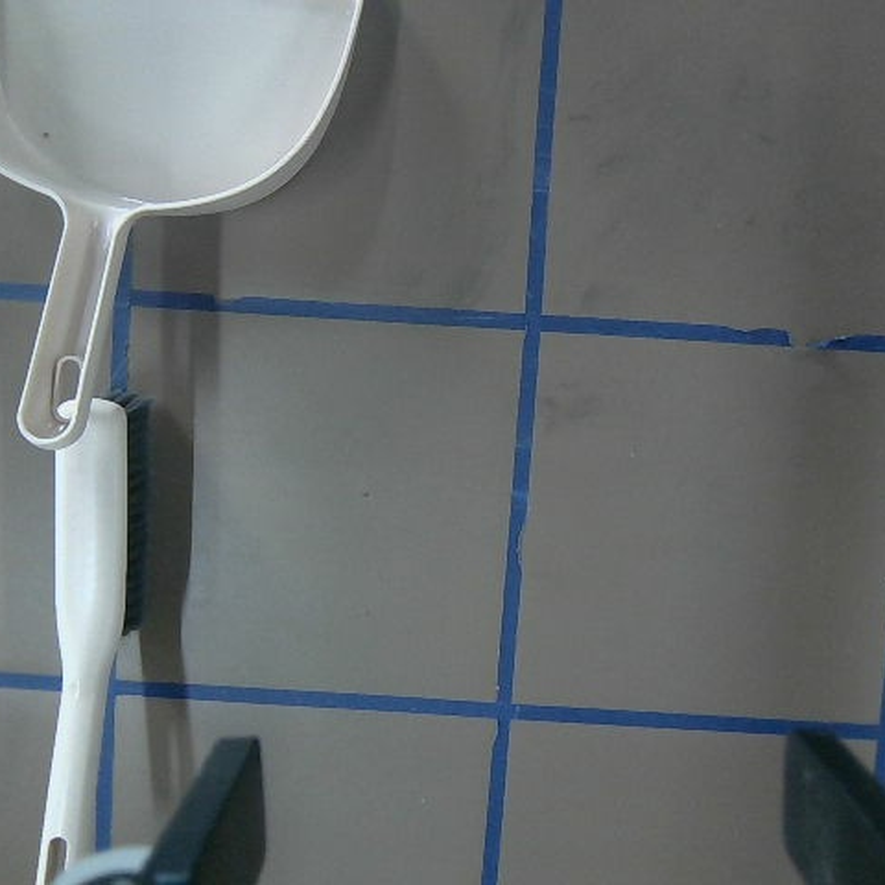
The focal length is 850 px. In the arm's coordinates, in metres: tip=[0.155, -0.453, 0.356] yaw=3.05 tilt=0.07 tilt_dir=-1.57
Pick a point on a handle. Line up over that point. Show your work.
Handle: pixel (72, 340)
Spot straight below the gripper: (482, 526)
Offset right in the picture ≈ -0.207 m
Offset up in the picture ≈ 0.109 m
Picture right, in the arm's axes = (cos(yaw), sin(yaw)) = (cos(3.05), sin(3.05)) = (-0.996, 0.091)
Picture up, in the arm's axes = (-sin(yaw), cos(yaw)) = (-0.091, -0.996)
Move = offset right × picture right + offset up × picture up = -0.207 × (-0.996, 0.091) + 0.109 × (-0.091, -0.996) = (0.196, -0.127) m
New position = tip + move = (0.155, -0.453) + (0.196, -0.127) = (0.351, -0.580) m
Distance to move = √(0.196² + (-0.127)²) = 0.234 m
Lined up before moving (within 0.02 m)? 0.234 ≥ 0.02, so no
